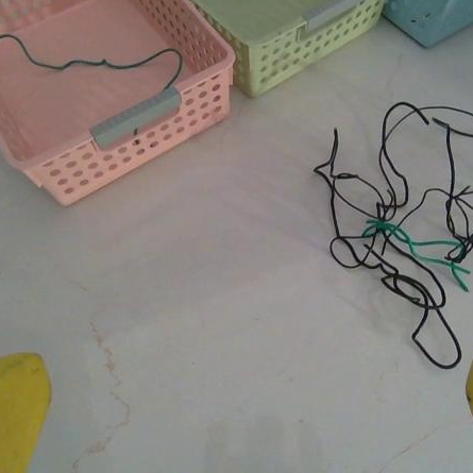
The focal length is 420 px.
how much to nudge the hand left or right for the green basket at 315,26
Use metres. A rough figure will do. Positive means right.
0.06
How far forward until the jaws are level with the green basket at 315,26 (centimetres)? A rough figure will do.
37
